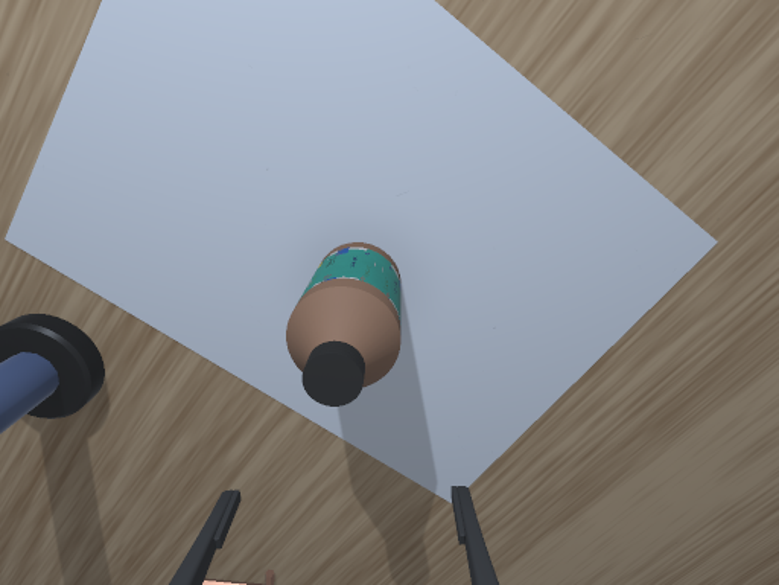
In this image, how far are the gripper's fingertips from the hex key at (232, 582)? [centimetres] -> 43.4 cm
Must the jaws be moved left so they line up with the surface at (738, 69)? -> no
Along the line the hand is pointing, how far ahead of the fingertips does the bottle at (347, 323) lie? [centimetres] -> 10.3 cm
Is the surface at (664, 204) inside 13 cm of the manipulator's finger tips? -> no
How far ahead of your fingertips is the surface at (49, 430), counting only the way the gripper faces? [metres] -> 0.228 m
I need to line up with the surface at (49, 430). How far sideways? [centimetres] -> 29.8 cm left
